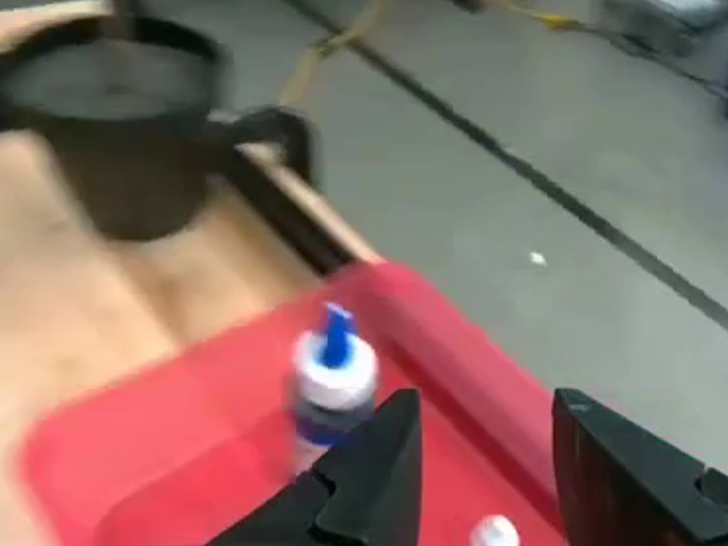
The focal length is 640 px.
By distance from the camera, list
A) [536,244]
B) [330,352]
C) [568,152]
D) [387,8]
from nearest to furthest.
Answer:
1. [330,352]
2. [536,244]
3. [568,152]
4. [387,8]

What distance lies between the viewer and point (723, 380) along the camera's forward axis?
1408 mm

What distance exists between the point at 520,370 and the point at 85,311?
0.243m

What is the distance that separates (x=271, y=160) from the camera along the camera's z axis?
463 mm

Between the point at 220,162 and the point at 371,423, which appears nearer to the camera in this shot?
the point at 371,423

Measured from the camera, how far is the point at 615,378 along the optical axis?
1.393 m

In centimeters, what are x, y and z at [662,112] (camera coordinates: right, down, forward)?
(111.2, -59.7, 228.3)

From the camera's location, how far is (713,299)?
160.3cm

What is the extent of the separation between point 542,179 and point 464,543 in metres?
1.752

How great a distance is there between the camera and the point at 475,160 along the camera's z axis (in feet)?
6.419

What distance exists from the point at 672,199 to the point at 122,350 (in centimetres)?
192.0

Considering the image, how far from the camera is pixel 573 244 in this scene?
1.714 m

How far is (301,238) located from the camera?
40.9 centimetres

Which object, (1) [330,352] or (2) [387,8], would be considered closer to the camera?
(1) [330,352]

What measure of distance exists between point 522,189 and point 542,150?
0.808ft

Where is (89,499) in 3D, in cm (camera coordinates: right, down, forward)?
(-12.2, 10.2, 29.3)

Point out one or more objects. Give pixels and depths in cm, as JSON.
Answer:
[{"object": "blue-capped bottle", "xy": [330, 372], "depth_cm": 23.6}]

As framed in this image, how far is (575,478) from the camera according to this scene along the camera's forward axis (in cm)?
8.6
